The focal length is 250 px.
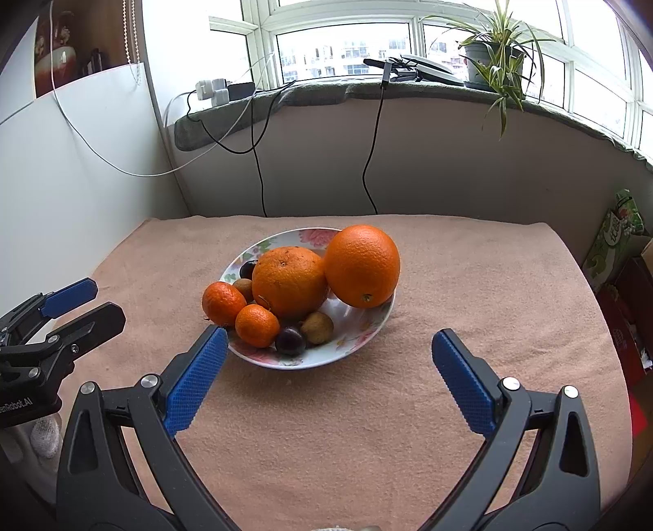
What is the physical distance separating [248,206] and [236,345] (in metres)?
0.429

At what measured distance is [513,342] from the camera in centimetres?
18.0

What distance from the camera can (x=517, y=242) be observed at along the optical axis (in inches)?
11.11

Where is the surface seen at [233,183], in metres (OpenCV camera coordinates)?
(-0.217, -0.169, 0.528)

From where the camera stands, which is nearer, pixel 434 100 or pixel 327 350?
pixel 327 350

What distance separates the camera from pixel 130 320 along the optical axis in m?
0.255

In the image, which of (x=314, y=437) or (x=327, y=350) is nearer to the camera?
(x=314, y=437)

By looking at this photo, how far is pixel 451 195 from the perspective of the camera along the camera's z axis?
449 mm

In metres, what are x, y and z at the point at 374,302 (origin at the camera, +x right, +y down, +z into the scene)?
(0.036, 0.034, 0.189)

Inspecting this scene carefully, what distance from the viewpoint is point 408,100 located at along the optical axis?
359 millimetres

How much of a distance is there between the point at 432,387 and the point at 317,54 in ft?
4.366

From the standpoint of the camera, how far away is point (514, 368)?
16.0 centimetres

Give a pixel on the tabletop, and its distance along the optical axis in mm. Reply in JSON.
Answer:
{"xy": [469, 277], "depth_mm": 251}

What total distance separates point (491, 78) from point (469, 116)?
0.355 feet

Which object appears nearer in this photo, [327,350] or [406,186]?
[327,350]

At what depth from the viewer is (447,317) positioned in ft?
0.714

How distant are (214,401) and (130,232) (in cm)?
47.0

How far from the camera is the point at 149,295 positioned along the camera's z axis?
0.289 m
